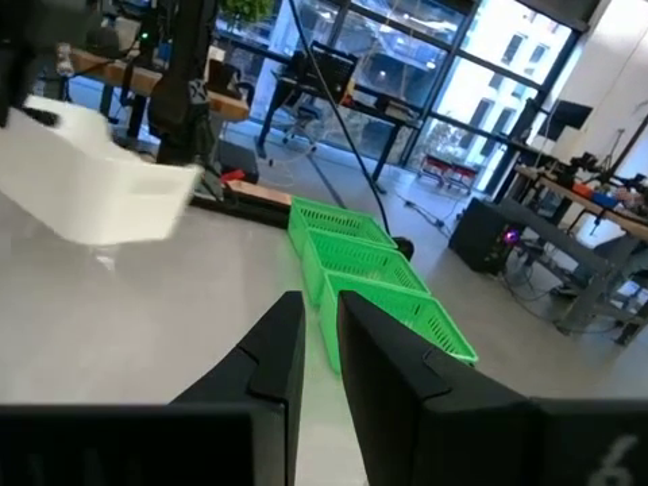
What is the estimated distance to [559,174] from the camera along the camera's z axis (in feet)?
11.829

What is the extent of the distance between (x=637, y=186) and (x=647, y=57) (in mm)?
1561

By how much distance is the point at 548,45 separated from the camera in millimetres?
4376

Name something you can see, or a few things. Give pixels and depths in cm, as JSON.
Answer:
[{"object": "translucent white basket", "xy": [84, 176], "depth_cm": 35.6}]

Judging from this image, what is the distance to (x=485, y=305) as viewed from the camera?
9.914 ft

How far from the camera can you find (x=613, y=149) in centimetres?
400.3

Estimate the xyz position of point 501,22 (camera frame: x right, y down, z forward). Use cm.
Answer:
(168.9, -211.2, 430.0)

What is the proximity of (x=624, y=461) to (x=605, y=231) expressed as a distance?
390.4 centimetres

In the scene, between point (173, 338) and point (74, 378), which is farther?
point (173, 338)

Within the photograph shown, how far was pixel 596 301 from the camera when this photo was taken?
313.5 cm

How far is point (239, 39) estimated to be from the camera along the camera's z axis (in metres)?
4.064

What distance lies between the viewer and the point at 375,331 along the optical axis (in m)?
0.082

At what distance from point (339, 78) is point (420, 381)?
14.636 feet

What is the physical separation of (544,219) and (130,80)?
10.793 ft

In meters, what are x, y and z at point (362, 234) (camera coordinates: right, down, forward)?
(0.063, -0.015, 0.749)

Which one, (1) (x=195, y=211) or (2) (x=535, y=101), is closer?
(1) (x=195, y=211)

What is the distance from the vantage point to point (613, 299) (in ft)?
10.862

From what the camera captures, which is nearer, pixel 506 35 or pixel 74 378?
pixel 74 378
